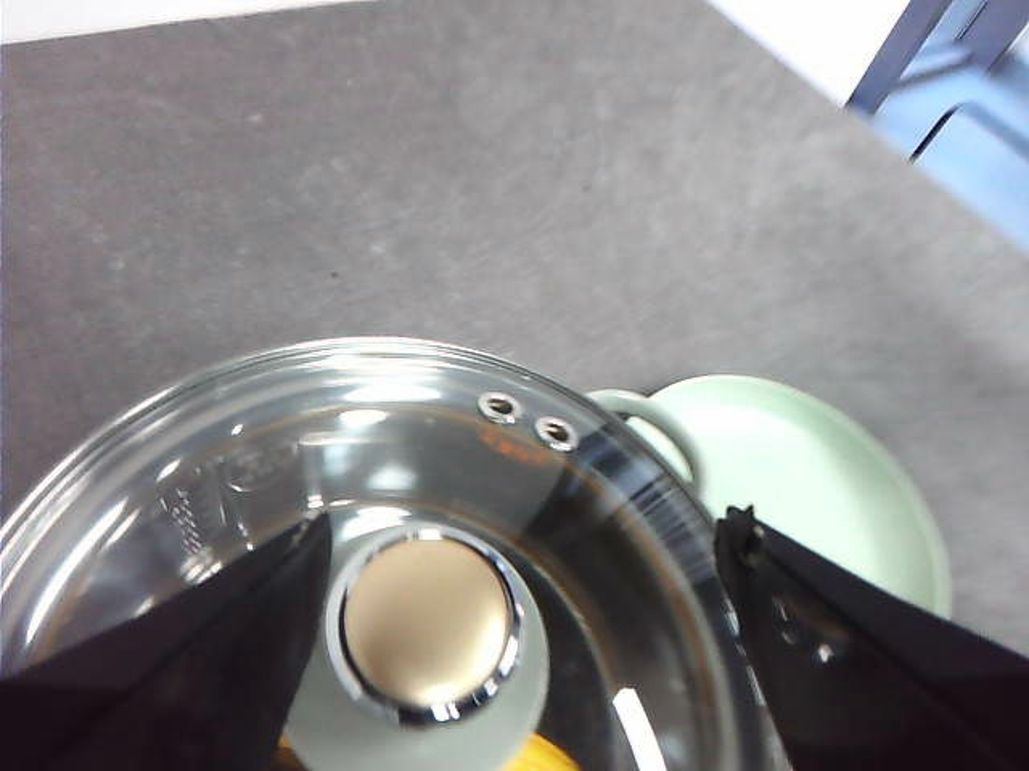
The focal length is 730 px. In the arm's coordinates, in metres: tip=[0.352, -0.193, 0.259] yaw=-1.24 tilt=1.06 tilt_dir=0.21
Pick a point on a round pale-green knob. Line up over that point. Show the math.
Round pale-green knob: at (426, 624)
Going straight down, the gripper lands at: (481, 637)
Gap right in the picture ~ -0.013 m
Gap up in the picture ~ 0.002 m
Picture right, in the arm's axes = (cos(yaw), sin(yaw)) = (cos(-1.24), sin(-1.24)) = (0.325, -0.946)
Picture up, in the arm's axes = (-sin(yaw), cos(yaw)) = (0.946, 0.325)
Move = gap right * picture right + gap up * picture up = -0.013 * (0.325, -0.946) + 0.002 * (0.946, 0.325) = (-0.002, 0.013) m
Target = tip + move = (0.352, -0.193) + (-0.002, 0.013) = (0.350, -0.180) m
Length of the move = sqrt((-0.002)**2 + 0.013**2) = 0.013 m
Already lined up (within 0.02 m)? 0.013 < 0.02, so yes
